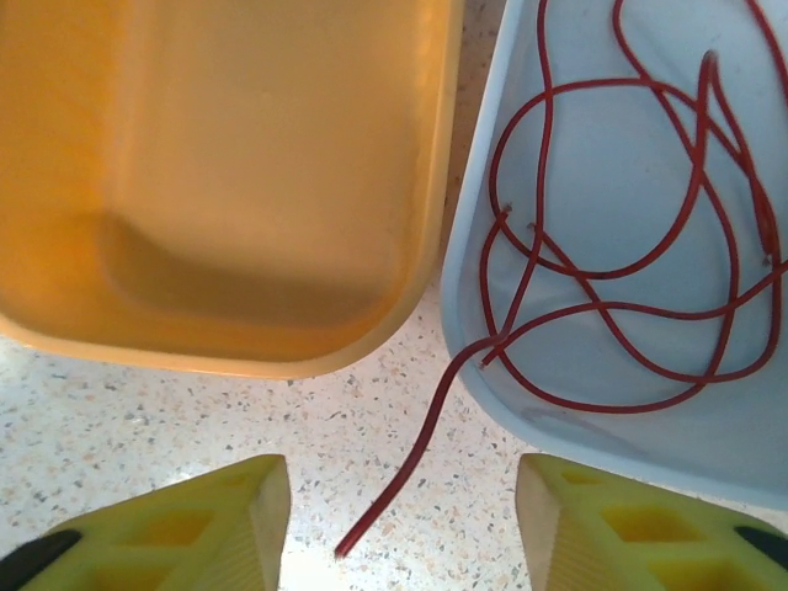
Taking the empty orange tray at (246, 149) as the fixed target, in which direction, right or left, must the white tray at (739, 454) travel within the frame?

left

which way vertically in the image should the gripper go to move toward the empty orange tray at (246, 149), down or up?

up

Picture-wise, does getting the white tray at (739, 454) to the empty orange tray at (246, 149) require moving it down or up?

up

